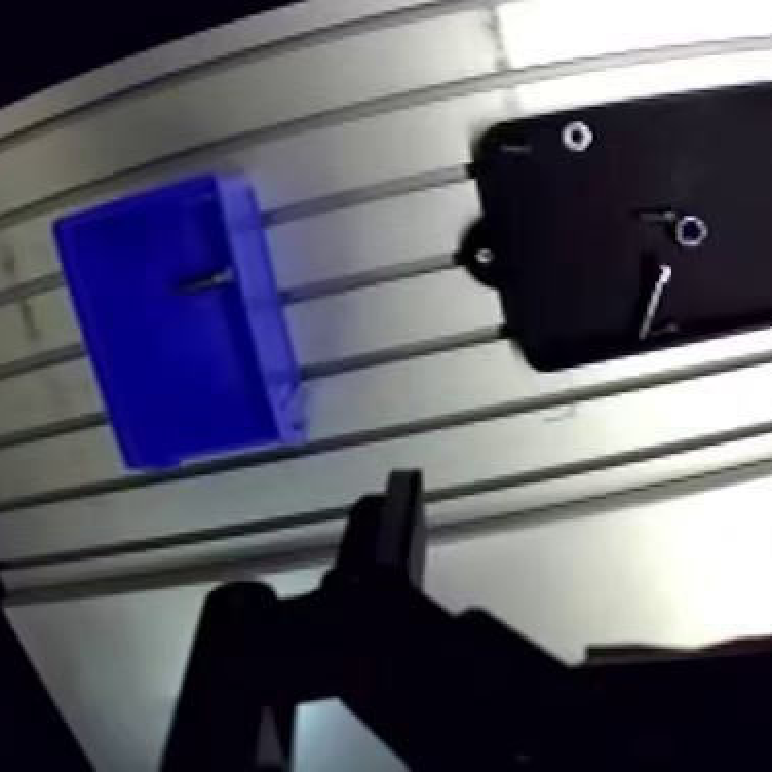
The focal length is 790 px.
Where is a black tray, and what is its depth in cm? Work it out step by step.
Location: (754, 194)
Endpoints: (626, 102), (672, 346)
Apparent size = √((672 − 626)² + (346 − 102)²) = 248 px
Physical size ≈ 15.1 cm
Depth = focal length × physical size / apparent size = 790 × 15.1 / 248 = 48.1 cm
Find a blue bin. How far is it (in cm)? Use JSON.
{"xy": [167, 380], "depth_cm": 48.5}
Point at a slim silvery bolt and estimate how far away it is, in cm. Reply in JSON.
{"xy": [658, 296], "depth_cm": 46.2}
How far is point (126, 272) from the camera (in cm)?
45.5
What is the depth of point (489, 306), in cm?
47.8
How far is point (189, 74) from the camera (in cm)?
43.1
